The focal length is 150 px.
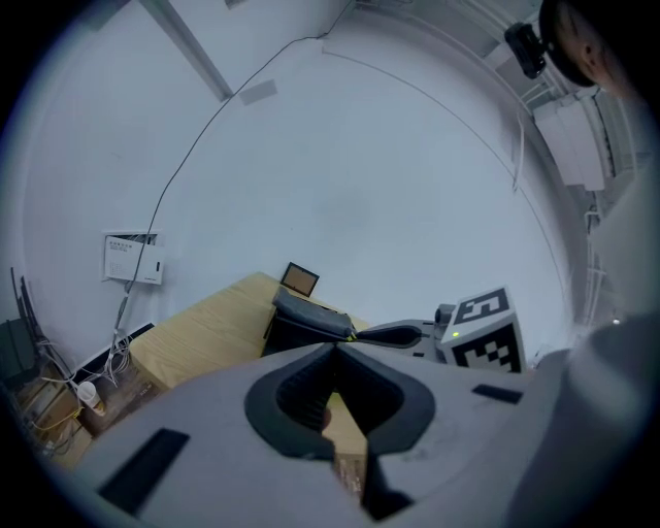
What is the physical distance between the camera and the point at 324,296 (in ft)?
2.409

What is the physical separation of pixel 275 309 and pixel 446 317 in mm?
326

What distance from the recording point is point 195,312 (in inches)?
11.01

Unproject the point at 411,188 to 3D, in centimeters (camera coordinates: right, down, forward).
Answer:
(39.4, -37.1, 67.0)

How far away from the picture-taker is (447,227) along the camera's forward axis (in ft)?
2.318

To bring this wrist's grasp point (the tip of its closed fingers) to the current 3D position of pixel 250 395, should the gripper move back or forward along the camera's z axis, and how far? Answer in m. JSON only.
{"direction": "back", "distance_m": 0.063}

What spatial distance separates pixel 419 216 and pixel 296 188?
0.601 metres

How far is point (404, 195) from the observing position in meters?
0.675

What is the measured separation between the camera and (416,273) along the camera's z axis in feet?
2.417

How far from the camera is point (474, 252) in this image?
2.417 feet

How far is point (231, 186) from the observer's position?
630mm

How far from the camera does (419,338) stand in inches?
6.16

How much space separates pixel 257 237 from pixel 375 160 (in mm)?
667

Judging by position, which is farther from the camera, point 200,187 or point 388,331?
point 200,187

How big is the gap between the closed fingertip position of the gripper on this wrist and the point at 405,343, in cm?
13.8

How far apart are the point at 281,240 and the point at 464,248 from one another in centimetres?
99.1

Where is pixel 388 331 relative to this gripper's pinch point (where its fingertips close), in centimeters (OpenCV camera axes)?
(7.1, 4.1, 8.9)

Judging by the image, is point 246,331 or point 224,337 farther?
point 246,331

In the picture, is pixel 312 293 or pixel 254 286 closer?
pixel 254 286

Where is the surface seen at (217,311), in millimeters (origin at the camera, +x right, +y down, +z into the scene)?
(-283, 120, 326)

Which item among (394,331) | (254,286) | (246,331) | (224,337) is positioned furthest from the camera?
(254,286)

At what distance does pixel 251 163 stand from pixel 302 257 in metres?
0.522

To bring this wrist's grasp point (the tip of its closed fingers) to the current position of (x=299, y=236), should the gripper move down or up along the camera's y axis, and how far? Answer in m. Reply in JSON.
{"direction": "up", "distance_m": 0.175}

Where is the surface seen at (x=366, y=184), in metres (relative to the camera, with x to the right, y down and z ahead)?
(0.161, -0.367, 0.661)

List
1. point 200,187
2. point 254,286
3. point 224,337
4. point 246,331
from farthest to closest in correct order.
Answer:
point 200,187 → point 254,286 → point 246,331 → point 224,337

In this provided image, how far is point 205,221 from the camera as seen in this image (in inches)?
25.42

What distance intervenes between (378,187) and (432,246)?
40.8cm
